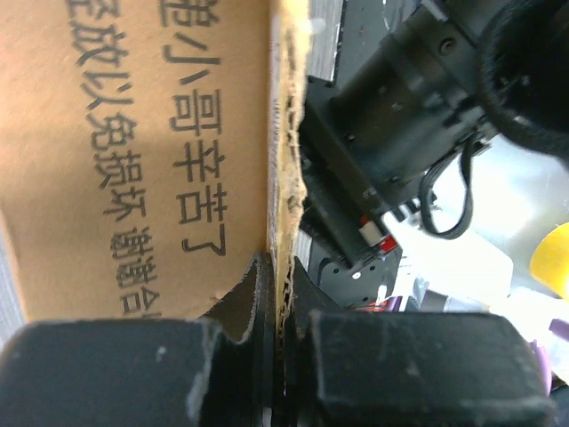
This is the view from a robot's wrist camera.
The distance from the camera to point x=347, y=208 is 16 centimeters.
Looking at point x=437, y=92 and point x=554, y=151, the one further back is point x=437, y=92.
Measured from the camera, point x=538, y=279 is 43 centimeters away.
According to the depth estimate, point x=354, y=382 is 3 centimeters from the camera.
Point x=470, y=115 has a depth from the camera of 13 centimeters.
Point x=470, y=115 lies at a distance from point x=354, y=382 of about 13 centimeters.
